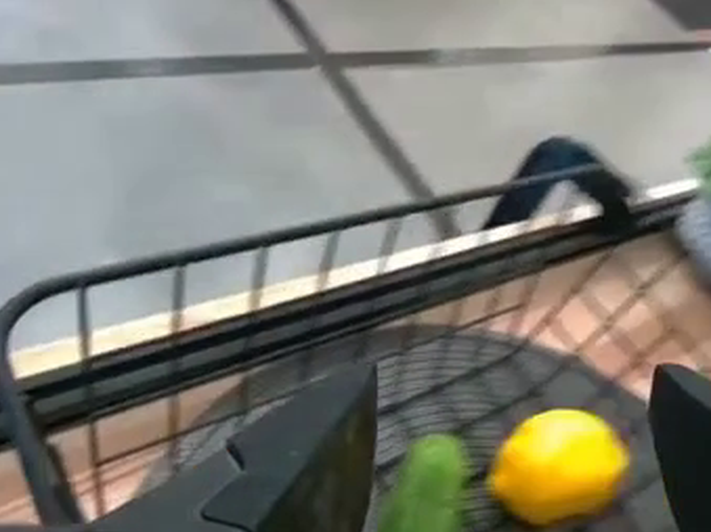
Let me know whether the spot at pixel (32,17) is farther from the camera than 80 centimetres.
Answer:
Yes.
Which has the larger distance to the camera, the spot at pixel (684,128) or the spot at pixel (642,285)?
Answer:
The spot at pixel (684,128).
Taking the spot at pixel (523,319) as the reference, how far behind it is the spot at pixel (288,103) in depth, in centimeters? Spell it out.
Answer:
One hundred forty-six centimetres.
Which lies at a shorter distance from the camera: the spot at pixel (584,489) or the spot at pixel (462,76)?
Answer:
The spot at pixel (584,489).
